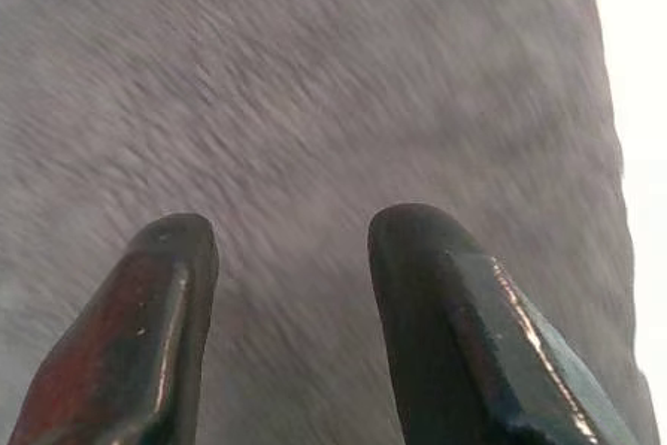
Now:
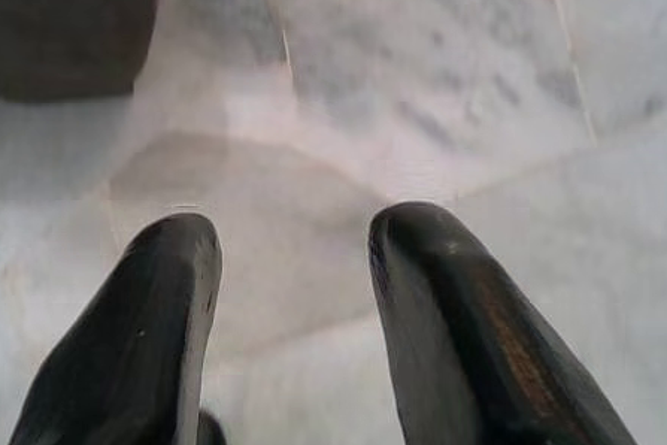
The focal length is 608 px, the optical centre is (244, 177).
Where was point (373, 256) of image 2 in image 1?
on the gripper
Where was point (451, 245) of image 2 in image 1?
on the gripper
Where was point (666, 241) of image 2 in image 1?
out of view
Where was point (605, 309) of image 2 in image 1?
out of view
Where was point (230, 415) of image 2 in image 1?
out of view
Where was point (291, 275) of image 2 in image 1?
out of view
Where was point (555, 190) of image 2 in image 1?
out of view
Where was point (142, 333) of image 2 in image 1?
on the gripper
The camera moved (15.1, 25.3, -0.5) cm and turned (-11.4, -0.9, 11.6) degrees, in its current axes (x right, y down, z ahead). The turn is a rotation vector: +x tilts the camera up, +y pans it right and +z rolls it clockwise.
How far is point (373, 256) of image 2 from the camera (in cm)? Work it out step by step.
Match in image 1: it moves with the camera, so can't triangulate
Depth by eye ≈ 10.5 cm
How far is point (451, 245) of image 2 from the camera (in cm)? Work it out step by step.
Match in image 1: it moves with the camera, so can't triangulate
Depth by eye ≈ 8.1 cm
